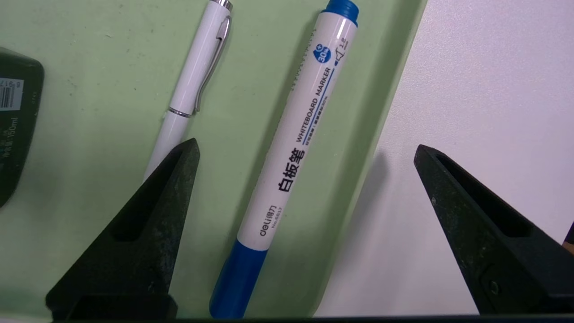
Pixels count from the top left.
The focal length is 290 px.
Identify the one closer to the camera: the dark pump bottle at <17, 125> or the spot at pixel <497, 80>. I'd say the dark pump bottle at <17, 125>.
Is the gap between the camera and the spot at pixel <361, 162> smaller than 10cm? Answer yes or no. no
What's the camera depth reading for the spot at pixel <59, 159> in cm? It's about 11.7cm away.
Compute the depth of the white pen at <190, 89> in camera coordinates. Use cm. It's about 11.4cm away.
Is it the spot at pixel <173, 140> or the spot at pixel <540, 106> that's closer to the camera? The spot at pixel <173, 140> is closer to the camera.
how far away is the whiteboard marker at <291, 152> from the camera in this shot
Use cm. Depth: 11.5cm.
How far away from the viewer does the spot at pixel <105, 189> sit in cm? Somewhere near 12.2cm.
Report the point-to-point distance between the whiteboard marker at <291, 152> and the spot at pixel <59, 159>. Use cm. Around 9.5cm, point to point.
